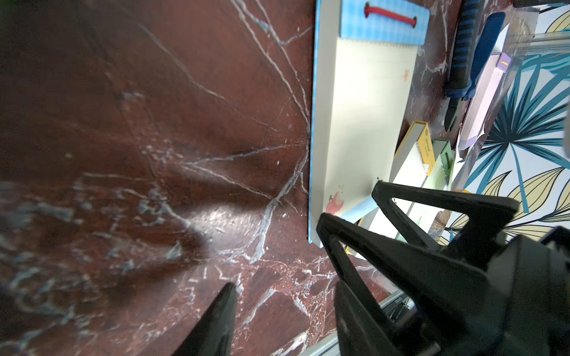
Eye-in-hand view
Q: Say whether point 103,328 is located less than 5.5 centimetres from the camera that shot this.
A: no
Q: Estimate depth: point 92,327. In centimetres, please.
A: 8.1 centimetres
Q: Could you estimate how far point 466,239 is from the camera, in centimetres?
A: 12.8 centimetres
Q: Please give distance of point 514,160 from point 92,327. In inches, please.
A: 36.1 inches
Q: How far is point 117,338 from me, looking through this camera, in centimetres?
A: 8.9 centimetres
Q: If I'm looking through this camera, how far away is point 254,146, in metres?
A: 0.102 metres
